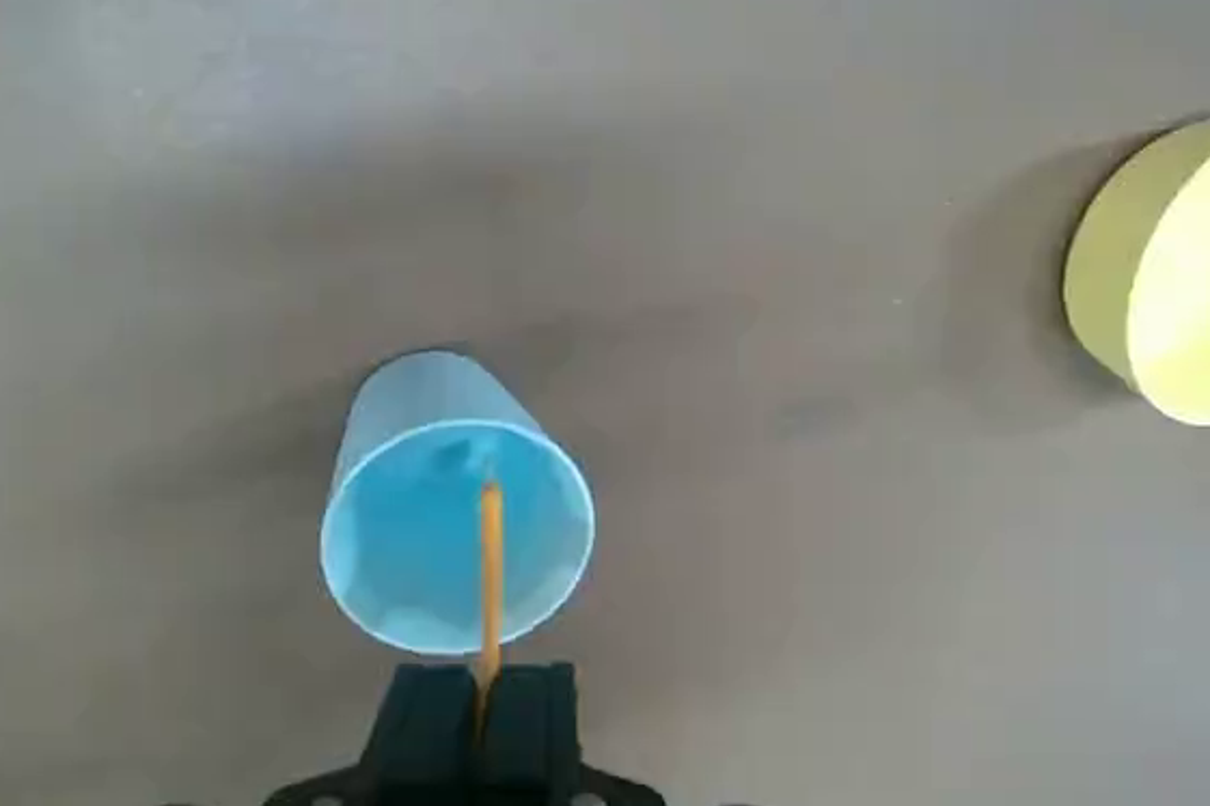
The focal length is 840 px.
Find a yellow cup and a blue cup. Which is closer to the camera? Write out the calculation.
Yellow cup: pixel (1144, 272), depth ~ 28.5 cm
Blue cup: pixel (454, 419), depth ~ 20.9 cm
Compare the depths: 20.9 < 28.5
Closer: blue cup
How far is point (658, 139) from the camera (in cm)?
27.8
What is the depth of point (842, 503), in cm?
35.4
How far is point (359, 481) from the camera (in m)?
0.277
